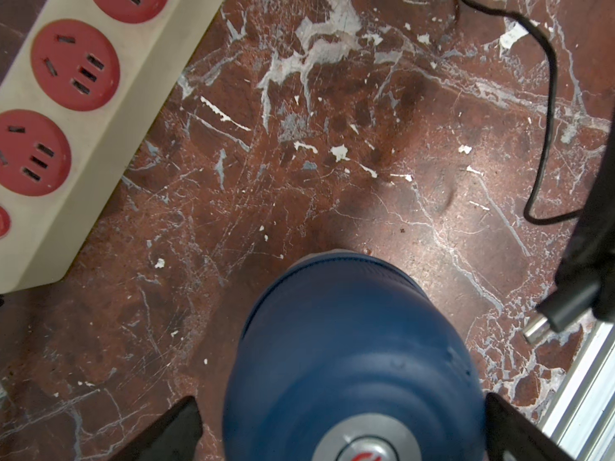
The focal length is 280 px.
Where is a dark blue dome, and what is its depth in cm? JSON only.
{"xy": [350, 356], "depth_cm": 7.2}
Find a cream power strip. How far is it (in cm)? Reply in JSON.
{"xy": [24, 151], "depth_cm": 13.0}
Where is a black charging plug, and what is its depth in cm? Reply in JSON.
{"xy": [547, 318], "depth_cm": 7.2}
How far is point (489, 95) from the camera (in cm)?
18.0
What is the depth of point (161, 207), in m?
0.168
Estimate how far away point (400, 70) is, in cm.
17.3
